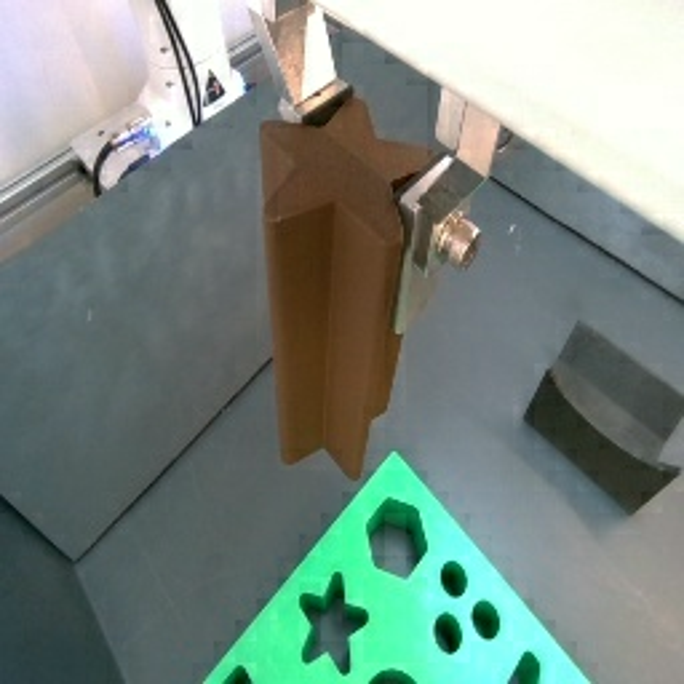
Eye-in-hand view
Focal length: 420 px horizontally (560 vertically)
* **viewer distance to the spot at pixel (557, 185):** 620 mm
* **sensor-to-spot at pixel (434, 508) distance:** 369 mm
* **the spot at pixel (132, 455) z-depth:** 429 mm
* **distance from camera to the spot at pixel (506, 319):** 523 mm
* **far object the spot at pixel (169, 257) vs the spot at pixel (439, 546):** The spot at pixel (169, 257)
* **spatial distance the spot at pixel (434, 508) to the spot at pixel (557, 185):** 453 mm
